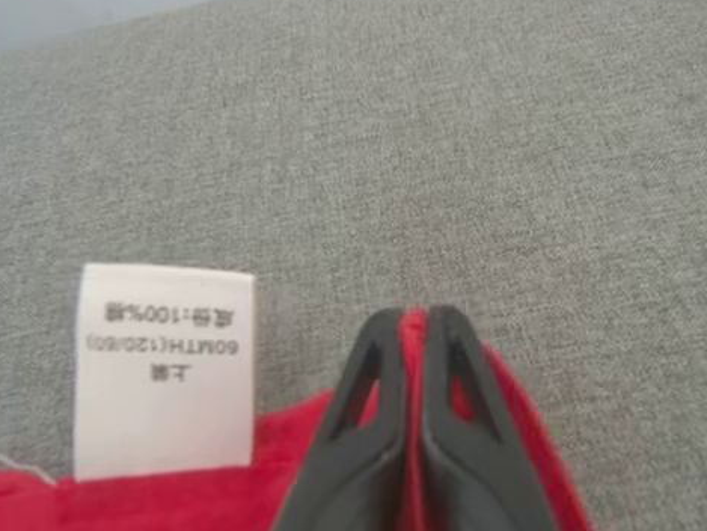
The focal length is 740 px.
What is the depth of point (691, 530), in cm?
10.7
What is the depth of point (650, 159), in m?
0.16
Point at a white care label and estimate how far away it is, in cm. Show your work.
Pixel: (163, 373)
Opposite edges: (164, 267), (164, 471)
Apparent size = 471 - 267 = 204 px
Physical size ≈ 2.9 cm
Depth = focal length × physical size / apparent size = 740 × 2.9 / 204 = 10.5 cm
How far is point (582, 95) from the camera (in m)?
0.17
